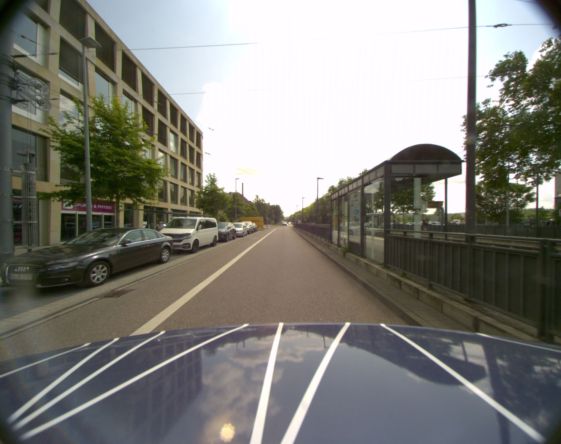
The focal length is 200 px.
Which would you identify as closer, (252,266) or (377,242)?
(252,266)

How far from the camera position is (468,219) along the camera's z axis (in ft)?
8.68

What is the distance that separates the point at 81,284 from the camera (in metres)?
4.62

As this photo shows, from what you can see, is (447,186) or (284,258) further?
(284,258)

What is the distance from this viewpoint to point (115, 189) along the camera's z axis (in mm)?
10771

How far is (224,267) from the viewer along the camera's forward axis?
7598 millimetres

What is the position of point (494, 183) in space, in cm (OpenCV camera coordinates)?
(2353, -452, 2177)

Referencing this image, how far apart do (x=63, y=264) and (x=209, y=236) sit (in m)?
7.74

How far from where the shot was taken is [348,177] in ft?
229

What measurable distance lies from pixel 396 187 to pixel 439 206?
18.8m

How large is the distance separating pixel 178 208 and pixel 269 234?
1467 centimetres

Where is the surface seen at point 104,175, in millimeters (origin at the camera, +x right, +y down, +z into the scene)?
(-8463, -2326, 9403)

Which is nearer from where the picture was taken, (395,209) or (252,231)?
(252,231)

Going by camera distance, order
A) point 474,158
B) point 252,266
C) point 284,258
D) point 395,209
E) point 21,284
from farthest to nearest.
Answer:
point 395,209 > point 474,158 > point 284,258 > point 252,266 > point 21,284

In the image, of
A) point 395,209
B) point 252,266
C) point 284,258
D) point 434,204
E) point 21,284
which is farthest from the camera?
point 395,209

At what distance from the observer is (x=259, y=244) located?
15.1m

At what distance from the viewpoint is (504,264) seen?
17.6ft

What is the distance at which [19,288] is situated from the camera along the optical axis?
4.15 metres

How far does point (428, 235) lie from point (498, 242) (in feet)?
19.6

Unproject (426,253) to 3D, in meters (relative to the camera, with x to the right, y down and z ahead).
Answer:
(2.41, 0.49, 3.28)

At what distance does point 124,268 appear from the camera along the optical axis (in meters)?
5.84

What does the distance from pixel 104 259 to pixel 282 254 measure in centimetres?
671

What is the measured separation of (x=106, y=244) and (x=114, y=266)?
1901 mm
